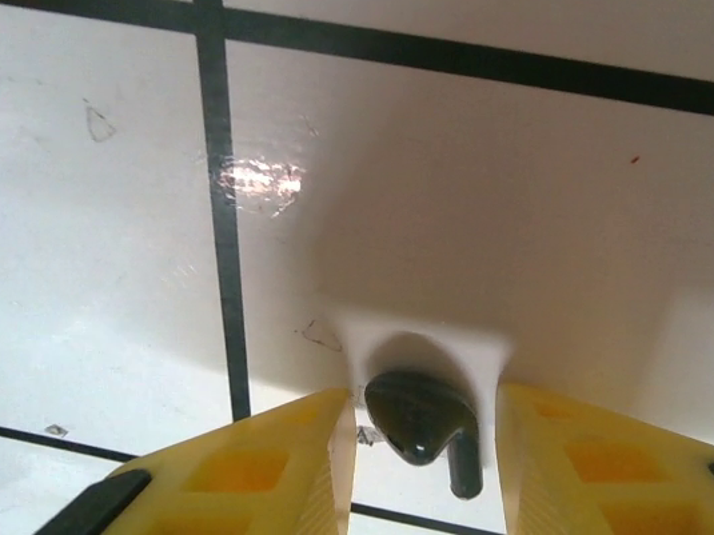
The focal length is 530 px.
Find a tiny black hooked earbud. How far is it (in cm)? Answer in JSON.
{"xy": [419, 411], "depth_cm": 8.5}
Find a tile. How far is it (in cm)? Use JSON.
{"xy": [106, 327], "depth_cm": 9.8}
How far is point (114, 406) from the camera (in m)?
0.11
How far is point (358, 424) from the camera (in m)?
0.10
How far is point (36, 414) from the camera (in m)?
0.12
